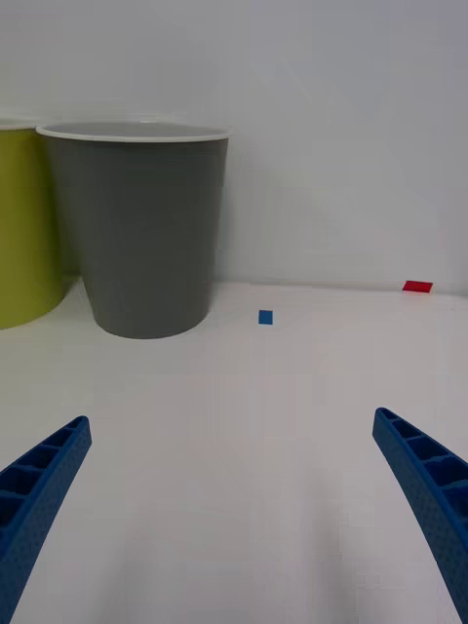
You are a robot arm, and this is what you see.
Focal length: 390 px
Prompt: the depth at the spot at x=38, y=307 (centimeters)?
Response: Around 50.0 cm.

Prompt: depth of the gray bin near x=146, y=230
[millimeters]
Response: Looks like 391 mm.

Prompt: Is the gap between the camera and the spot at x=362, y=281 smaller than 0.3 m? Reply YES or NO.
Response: NO

